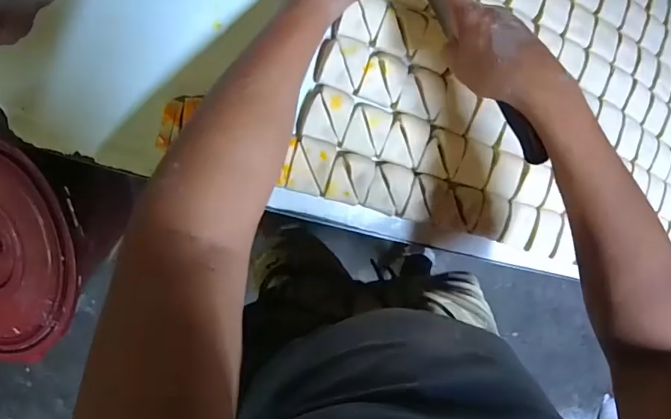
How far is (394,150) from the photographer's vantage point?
0.460 meters

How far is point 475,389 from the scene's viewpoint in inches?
11.27

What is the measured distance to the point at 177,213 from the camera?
0.274 meters

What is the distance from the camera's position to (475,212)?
1.617ft

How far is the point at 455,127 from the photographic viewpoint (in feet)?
1.535

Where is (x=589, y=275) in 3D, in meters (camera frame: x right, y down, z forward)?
(0.196, 0.053, 0.317)

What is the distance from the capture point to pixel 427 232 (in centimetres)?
49.9

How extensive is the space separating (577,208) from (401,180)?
0.195 m

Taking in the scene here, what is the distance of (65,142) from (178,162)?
0.667ft

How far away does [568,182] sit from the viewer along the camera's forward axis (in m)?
0.313

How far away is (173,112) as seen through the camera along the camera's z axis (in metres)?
0.400

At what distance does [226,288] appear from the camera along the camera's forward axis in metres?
0.271

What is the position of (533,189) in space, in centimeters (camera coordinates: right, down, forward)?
(23.0, -2.3, 50.4)

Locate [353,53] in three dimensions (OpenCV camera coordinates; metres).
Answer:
(0.016, -0.153, 0.434)
